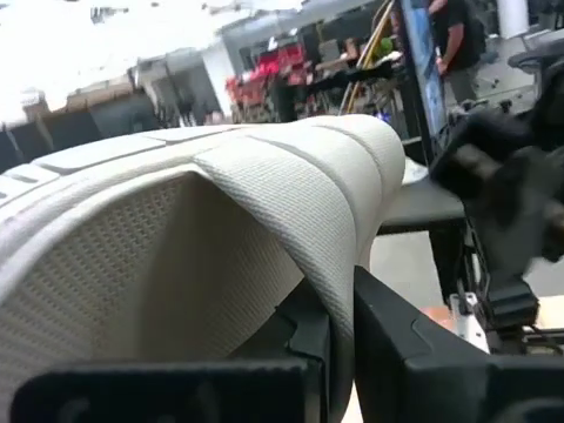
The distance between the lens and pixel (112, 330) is 10.9 cm.
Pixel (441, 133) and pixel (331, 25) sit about 406.7 cm from each other.
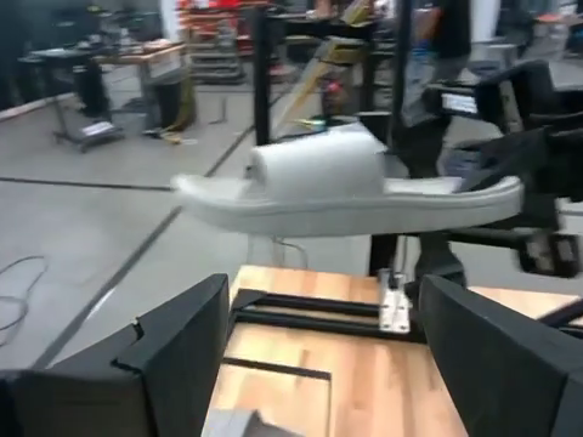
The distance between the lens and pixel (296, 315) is 80.5 cm.
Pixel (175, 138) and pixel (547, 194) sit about 472.5 cm from each other.
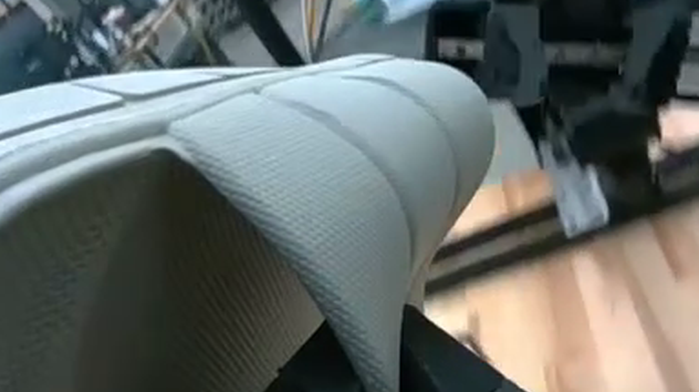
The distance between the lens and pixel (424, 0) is 118.2 cm.
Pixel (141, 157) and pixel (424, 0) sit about 116.3 cm from each other.
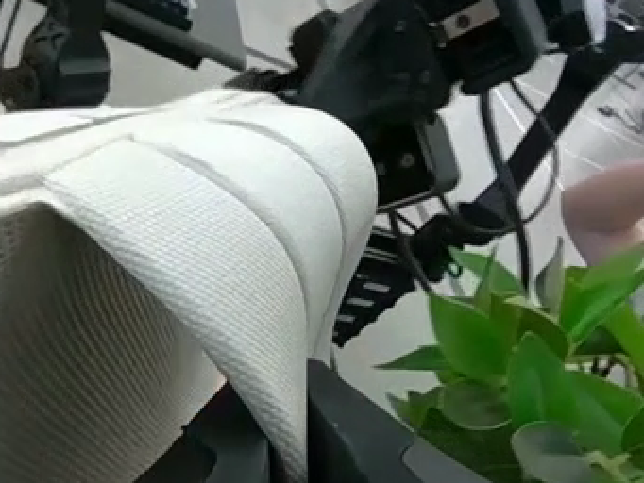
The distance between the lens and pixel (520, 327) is 19.4 cm.
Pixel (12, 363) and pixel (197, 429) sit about 5.3 cm from each other.
